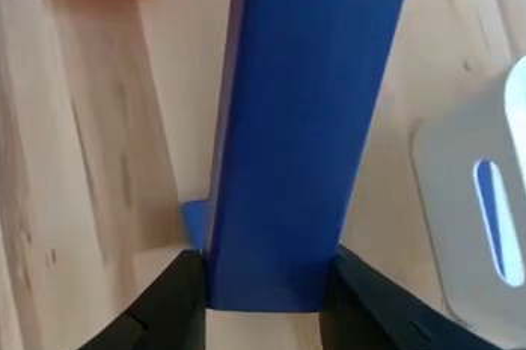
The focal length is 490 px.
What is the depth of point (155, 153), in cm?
25.2
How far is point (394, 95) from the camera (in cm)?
28.2
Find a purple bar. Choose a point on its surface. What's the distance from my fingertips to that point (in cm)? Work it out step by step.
Where the fingertips would meet: at (258, 266), depth ≈ 10.9 cm
Purple bar: at (314, 107), depth ≈ 8.0 cm
Ahead = object depth - fingertip depth = 8.0 - 10.9 = -2.9 cm
Right of the fingertips ≈ 0.6 cm
Down from the fingertips ≈ -3.1 cm
Distance = √(ahead² + right² + down²) = √((-2.9)² + 0.6² + (-3.1)²) = 4.3 cm
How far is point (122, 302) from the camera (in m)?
0.240
